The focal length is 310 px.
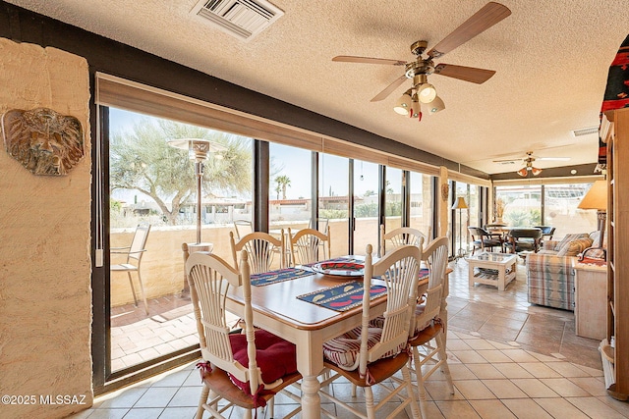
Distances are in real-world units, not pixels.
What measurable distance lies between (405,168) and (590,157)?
195 inches

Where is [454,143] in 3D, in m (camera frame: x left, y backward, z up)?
(-2.36, -5.28, 1.11)

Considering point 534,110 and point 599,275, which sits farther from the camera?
point 534,110

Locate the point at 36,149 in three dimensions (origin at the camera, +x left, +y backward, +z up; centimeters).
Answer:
(154, -173, 33)

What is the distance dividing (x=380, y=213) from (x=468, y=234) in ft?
14.5

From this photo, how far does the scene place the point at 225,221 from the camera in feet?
9.68

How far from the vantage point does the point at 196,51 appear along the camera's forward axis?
2.22 meters

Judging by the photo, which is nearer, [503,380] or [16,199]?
[16,199]

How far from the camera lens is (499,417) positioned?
71.9 inches

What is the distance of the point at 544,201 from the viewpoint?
8766mm

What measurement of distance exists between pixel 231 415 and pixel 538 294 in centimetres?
376

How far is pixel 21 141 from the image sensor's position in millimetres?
1688

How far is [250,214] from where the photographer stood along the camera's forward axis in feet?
10.3

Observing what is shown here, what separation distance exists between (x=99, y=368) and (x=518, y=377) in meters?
2.89

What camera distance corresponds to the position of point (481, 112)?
355 cm

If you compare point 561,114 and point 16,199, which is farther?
point 561,114

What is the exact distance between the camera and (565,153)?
252 inches

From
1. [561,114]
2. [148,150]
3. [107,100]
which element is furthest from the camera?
[561,114]

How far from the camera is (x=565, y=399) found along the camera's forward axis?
1985mm

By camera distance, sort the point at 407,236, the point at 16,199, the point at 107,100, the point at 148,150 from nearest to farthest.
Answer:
1. the point at 16,199
2. the point at 107,100
3. the point at 148,150
4. the point at 407,236

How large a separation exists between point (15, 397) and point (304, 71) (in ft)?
9.03

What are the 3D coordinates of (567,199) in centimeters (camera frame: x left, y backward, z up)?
(-684, -845, 27)

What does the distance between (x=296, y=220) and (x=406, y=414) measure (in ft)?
7.15
